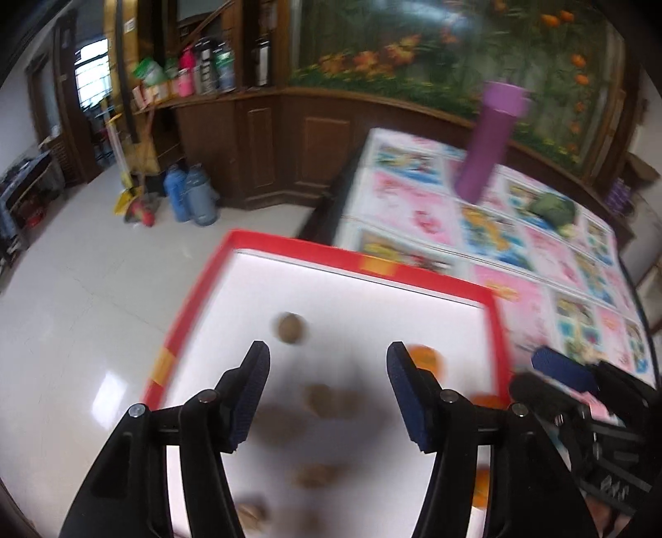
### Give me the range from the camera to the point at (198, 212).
1335 millimeters

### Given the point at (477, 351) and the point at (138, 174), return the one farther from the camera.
The point at (138, 174)

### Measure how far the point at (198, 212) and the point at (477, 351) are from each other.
1523 millimeters

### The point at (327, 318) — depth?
207 millimeters

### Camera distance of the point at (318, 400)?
151 millimeters

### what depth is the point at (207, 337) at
183 millimeters

